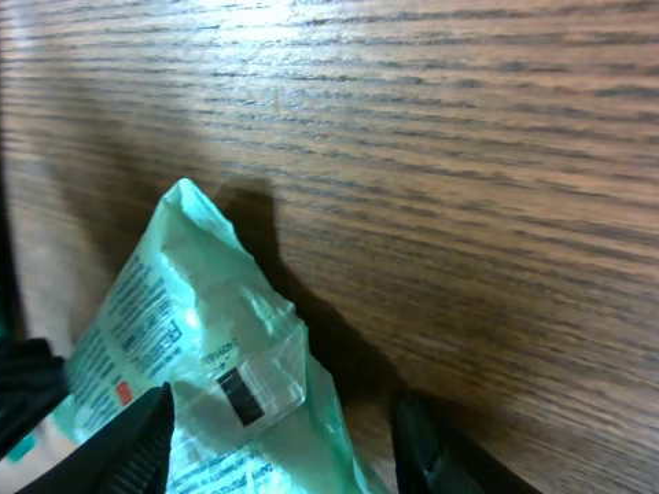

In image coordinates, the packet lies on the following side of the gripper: left.
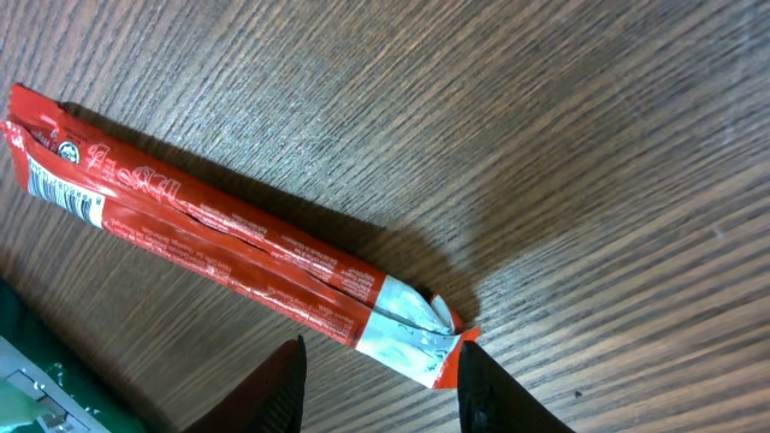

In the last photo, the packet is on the left.
